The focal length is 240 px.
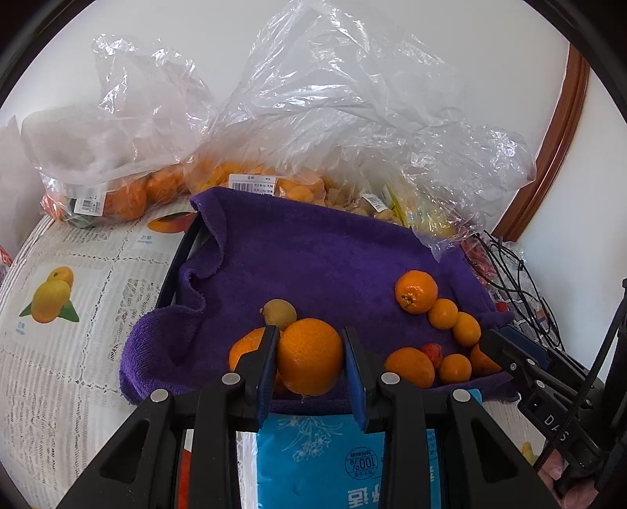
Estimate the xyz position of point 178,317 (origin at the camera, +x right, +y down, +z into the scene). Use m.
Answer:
(-0.086, 0.030, 0.139)

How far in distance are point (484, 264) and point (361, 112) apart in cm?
33.1

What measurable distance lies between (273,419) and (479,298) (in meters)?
0.270

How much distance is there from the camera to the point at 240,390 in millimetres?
73

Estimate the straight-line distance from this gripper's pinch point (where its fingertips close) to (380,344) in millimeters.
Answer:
95

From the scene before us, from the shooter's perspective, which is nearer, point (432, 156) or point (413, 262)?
point (432, 156)

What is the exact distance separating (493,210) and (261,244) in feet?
0.739

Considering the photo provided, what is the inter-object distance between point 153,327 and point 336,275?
17.3cm

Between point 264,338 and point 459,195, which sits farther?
point 459,195

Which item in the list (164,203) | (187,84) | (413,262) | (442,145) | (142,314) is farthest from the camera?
(413,262)

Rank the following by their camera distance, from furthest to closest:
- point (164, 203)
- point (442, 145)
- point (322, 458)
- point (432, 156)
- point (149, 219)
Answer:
point (164, 203), point (149, 219), point (432, 156), point (442, 145), point (322, 458)

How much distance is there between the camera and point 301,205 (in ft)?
0.839

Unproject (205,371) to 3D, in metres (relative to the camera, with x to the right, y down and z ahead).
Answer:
(-0.069, 0.066, 0.138)

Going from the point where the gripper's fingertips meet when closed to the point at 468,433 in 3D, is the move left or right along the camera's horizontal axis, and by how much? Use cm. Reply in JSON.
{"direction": "right", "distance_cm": 4.6}

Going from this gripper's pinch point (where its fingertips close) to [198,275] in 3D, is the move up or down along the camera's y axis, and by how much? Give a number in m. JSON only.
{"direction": "up", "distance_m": 0.032}

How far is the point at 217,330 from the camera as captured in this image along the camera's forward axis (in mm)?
163

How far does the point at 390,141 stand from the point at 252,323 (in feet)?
0.705

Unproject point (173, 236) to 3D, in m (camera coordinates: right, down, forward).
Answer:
(-0.138, -0.036, 0.215)

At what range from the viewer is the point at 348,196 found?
0.287 m

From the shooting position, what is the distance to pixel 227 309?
17.9 cm

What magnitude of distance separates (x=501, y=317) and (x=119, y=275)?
39.9cm

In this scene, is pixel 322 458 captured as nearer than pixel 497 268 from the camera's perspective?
Yes

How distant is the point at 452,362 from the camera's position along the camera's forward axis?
6.82 inches

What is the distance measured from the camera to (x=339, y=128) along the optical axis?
201mm

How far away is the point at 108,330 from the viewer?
0.132 m

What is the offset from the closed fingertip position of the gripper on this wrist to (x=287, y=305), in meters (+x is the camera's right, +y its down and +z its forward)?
(-0.016, -0.010, 0.043)

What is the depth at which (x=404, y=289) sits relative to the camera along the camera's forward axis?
0.220 metres
